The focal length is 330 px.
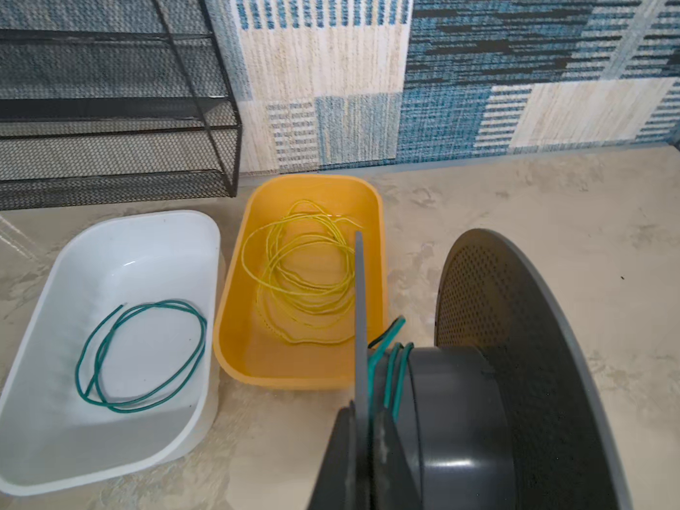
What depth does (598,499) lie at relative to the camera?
0.076 m

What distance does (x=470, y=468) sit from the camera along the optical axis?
11.3cm

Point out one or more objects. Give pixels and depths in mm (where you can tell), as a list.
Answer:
- teal coil (143,354): 376 mm
- yellow tub (375,202): 410 mm
- white tub (21,415): 305 mm
- spool (466,415)
- yellow cable (305,272)

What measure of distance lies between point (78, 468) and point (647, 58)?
32.65 inches

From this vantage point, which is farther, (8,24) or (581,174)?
(581,174)

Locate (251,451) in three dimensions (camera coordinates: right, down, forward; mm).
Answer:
(-81, 173, 324)

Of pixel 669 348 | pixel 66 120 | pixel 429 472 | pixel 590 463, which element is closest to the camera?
pixel 590 463

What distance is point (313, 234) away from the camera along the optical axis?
17.72 inches

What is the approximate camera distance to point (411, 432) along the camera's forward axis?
114 mm

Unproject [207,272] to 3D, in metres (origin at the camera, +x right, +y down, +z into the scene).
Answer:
(-0.163, 0.020, 0.426)

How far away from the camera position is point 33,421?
1.022 feet

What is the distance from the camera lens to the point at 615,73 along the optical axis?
0.468 meters

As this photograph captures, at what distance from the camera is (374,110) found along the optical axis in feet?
1.593

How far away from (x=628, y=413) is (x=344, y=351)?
12.00 inches

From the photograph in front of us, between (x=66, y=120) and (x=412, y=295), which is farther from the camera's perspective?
(x=66, y=120)

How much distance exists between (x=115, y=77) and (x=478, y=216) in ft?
1.652

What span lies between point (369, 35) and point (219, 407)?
44.0 cm

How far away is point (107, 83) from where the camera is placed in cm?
42.4
